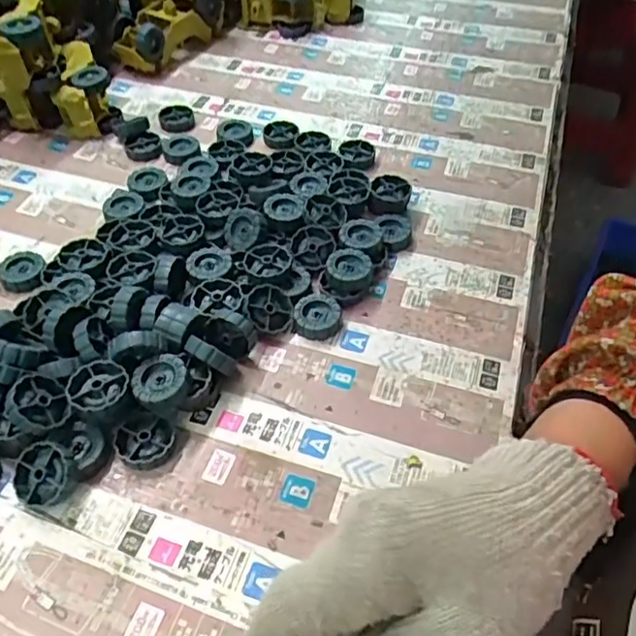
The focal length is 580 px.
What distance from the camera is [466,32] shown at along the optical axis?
67.6 centimetres

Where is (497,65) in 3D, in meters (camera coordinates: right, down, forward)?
(0.207, -0.291, 0.669)

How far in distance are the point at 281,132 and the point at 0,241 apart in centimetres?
29.3

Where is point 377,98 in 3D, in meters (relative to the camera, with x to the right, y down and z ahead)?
(0.067, -0.248, 0.655)

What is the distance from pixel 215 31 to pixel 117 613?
2.289 ft

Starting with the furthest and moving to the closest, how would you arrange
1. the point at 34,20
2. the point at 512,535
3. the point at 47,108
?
the point at 47,108 > the point at 34,20 > the point at 512,535

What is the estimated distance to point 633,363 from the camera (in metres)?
0.297

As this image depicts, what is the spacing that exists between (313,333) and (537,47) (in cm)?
48.9

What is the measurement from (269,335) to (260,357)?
0.062ft

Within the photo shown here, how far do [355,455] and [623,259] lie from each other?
1192 mm

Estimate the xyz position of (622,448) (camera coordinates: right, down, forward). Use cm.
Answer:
(14.7, 6.3, 28.0)

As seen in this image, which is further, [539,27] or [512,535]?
[539,27]

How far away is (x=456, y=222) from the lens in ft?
1.768

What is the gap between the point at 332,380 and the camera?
43.6 centimetres

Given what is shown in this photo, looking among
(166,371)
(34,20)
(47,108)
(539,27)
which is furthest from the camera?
(539,27)

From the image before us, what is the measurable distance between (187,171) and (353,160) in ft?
0.541

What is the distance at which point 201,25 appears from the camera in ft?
2.423

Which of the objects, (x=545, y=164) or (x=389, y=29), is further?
(x=389, y=29)

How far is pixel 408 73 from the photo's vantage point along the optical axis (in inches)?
26.58

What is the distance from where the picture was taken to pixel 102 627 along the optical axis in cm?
32.7

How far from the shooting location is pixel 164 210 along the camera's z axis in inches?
21.38

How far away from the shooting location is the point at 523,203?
0.561 meters

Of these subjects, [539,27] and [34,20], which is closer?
[34,20]
